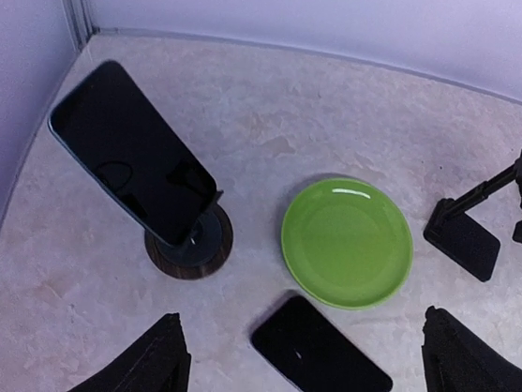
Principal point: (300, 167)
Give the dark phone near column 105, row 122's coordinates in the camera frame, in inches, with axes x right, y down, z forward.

(-5.0, -1.2, 7.4)

